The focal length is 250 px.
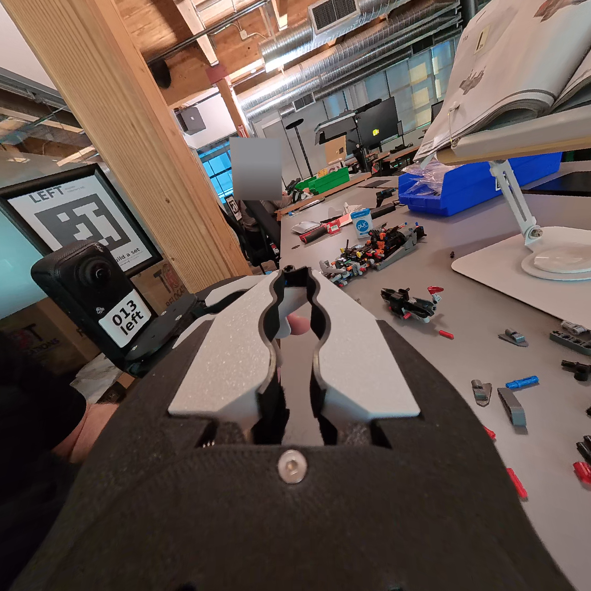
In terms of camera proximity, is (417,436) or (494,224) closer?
(417,436)

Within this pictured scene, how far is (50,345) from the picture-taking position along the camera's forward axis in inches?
93.91

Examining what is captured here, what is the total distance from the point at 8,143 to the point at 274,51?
371.2cm

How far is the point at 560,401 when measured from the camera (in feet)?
0.625

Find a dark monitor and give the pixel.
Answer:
(379, 120)

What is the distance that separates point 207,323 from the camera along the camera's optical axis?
0.092 metres

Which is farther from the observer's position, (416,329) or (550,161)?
(550,161)

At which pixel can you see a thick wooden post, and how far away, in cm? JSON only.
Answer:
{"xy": [128, 144], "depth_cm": 62.2}

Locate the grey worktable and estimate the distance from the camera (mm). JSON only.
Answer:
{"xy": [416, 281], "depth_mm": 410}

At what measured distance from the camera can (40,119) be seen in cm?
290.1

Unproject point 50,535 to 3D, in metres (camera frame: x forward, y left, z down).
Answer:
(0.044, 0.044, 0.043)

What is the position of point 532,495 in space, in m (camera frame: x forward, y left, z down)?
(0.154, -0.148, 0.124)

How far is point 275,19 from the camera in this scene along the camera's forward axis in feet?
13.086

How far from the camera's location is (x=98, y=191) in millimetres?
710

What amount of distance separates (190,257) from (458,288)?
684 millimetres

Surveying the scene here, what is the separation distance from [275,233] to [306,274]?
1.162 metres

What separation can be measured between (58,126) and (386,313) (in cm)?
502.0

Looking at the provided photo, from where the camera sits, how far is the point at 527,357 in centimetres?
22.9

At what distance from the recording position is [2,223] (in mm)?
2323

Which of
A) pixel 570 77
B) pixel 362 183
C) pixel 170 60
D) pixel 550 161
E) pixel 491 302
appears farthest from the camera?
pixel 170 60
